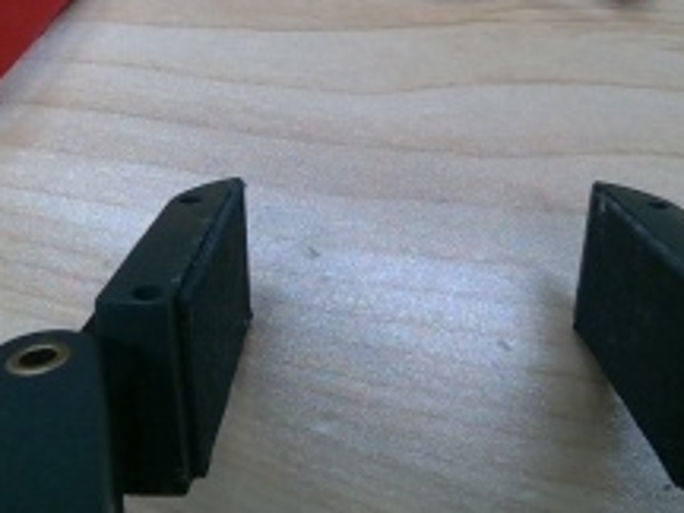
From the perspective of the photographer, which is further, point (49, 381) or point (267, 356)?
point (267, 356)

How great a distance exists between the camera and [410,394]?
105 mm

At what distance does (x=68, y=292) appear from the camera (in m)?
0.11

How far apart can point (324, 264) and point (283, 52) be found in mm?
46

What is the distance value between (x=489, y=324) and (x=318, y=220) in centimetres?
3.3

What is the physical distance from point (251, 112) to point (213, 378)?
0.205 ft

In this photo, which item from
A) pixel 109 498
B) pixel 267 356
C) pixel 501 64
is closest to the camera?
pixel 109 498

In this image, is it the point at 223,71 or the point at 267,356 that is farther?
the point at 223,71

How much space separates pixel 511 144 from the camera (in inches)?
4.83

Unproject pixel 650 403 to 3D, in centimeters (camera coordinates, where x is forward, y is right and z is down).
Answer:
(7.8, 3.5, 1.7)

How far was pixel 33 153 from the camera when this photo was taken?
0.405 feet

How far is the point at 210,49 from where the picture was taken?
0.13 meters

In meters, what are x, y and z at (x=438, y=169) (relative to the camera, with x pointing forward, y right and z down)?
(0.121, 0.017, -0.016)

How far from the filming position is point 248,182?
12.0 cm

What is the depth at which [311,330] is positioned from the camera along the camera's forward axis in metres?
0.11

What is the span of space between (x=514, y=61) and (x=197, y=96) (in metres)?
0.06

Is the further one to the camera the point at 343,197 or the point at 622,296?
the point at 343,197

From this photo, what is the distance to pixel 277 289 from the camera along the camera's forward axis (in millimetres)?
112

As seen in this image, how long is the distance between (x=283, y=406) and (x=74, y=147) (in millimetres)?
61

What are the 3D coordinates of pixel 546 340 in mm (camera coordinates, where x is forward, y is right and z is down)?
(107, 32, 13)

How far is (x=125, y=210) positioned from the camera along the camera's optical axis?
4.65 inches

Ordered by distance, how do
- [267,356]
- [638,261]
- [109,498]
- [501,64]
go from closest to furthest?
[109,498]
[638,261]
[267,356]
[501,64]

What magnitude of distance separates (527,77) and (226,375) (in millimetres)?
83
